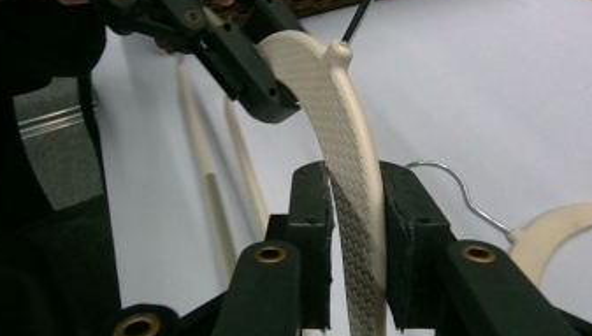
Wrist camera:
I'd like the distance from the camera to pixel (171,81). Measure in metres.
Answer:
about 0.337 metres
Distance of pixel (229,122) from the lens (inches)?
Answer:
about 11.7 inches
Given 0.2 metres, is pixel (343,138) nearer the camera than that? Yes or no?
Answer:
yes
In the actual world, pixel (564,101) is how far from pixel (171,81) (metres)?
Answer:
about 0.325 metres
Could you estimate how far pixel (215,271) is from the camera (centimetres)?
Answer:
about 22.0 centimetres
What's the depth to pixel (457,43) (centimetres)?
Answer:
about 34.9 centimetres
